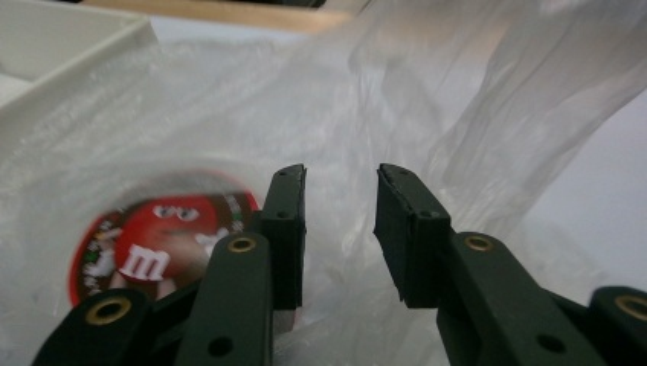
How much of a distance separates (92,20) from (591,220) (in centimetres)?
36.2

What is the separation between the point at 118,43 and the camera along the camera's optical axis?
210 millimetres

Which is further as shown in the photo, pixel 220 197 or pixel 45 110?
pixel 45 110

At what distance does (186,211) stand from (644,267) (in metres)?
0.216

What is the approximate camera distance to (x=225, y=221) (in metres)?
0.096

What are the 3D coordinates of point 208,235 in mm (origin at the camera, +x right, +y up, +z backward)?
(-34, -16, -98)

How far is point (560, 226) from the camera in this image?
185 millimetres

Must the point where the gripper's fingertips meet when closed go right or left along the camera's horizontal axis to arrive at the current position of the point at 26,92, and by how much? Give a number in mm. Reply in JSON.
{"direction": "left", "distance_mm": 166}

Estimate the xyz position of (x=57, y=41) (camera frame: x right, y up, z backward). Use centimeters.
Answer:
(-23.1, 12.3, -28.7)

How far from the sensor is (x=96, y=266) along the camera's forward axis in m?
0.105

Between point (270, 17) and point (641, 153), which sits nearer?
point (641, 153)

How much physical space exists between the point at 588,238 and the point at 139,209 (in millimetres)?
219

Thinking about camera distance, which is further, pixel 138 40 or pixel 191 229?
pixel 138 40

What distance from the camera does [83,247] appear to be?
0.364 feet

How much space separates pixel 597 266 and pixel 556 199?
0.044m

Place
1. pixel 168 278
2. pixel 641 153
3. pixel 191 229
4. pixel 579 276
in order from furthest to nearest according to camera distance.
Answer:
pixel 641 153, pixel 579 276, pixel 191 229, pixel 168 278

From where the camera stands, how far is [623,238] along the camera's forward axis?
0.575ft

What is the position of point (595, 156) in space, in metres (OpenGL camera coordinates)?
(0.177, 0.017, -0.214)

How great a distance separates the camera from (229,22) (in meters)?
0.442

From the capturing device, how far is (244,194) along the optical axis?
103 mm

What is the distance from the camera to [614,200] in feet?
0.626

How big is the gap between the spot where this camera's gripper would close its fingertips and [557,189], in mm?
162

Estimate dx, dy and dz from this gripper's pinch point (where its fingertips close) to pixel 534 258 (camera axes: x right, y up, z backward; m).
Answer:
(0.104, -0.034, -0.063)

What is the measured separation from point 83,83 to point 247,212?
176 mm

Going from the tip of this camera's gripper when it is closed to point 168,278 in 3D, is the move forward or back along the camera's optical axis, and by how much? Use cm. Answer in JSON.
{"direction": "back", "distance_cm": 2.9}

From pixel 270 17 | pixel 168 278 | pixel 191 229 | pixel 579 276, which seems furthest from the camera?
pixel 270 17

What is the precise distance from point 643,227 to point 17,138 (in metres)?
0.342
